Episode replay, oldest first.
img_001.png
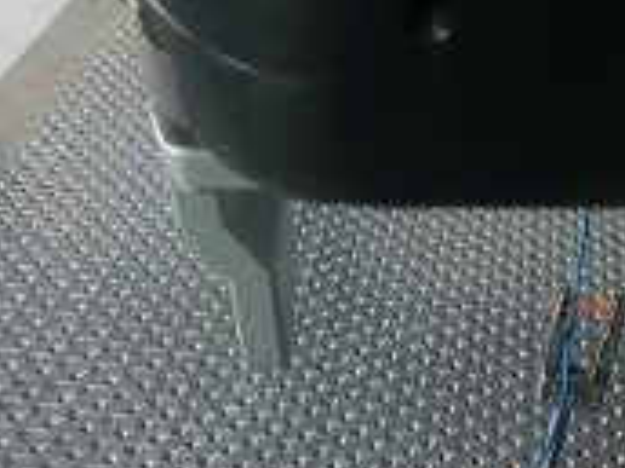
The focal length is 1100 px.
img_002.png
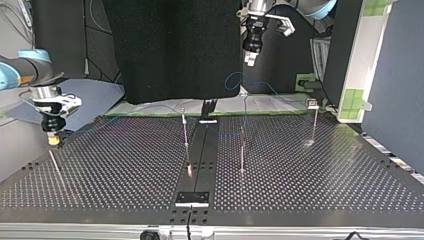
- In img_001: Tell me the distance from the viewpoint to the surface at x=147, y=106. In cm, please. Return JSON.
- {"result_cm": 92.3}
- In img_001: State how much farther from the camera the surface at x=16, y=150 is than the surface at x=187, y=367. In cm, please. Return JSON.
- {"result_cm": 19.0}
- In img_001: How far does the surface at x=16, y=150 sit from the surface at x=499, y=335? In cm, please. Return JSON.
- {"result_cm": 39.6}
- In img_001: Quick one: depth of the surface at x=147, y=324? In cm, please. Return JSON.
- {"result_cm": 70.0}
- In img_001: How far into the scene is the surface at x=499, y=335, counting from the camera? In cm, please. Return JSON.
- {"result_cm": 70.6}
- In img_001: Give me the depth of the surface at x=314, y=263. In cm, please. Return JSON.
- {"result_cm": 76.1}
